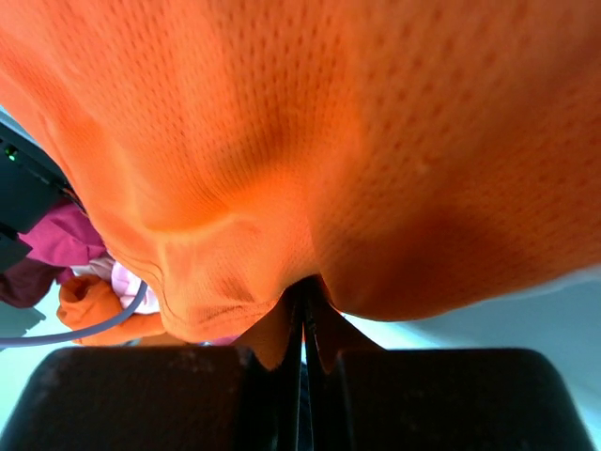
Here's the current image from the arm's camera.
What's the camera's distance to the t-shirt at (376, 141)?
3.3 inches

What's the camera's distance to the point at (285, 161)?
4.1 inches

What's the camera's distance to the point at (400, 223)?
3.9 inches

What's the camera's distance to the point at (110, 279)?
21.2 inches

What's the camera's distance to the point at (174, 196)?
5.2 inches

